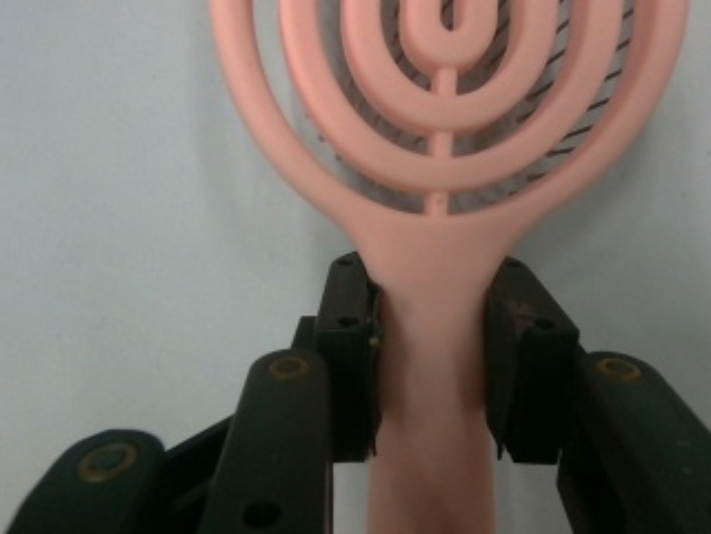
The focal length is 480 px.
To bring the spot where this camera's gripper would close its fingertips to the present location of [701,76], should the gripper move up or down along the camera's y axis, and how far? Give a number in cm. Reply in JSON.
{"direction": "up", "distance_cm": 4.9}

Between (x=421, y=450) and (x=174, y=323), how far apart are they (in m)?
0.065

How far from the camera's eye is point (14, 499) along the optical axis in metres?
0.120

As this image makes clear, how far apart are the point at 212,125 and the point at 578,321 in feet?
0.309

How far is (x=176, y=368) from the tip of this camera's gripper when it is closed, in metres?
0.058

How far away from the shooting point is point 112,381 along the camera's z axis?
4.54 inches

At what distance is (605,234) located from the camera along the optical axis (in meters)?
0.107

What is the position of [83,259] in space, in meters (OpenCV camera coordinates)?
(-0.062, -0.002, 0.113)

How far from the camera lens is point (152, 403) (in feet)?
0.377

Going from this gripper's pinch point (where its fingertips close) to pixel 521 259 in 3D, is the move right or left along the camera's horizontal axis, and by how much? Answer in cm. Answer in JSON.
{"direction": "right", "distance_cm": 2.2}

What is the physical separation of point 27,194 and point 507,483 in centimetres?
12.8

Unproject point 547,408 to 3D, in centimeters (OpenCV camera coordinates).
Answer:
(2.9, 2.1, 7.0)

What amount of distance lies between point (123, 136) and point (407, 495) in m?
0.096

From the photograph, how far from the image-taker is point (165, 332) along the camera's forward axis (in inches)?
4.48

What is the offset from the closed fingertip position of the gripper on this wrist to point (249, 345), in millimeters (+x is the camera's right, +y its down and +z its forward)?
(-38, 12, 1)

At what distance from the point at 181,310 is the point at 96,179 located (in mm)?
35

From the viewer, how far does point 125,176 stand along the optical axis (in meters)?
0.111

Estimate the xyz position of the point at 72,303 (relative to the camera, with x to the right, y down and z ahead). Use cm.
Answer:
(-6.6, 0.8, 11.4)

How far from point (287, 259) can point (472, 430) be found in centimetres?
5.5

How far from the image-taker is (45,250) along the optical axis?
4.48 inches

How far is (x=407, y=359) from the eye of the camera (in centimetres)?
7.9

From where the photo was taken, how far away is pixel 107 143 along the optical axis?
11.1cm
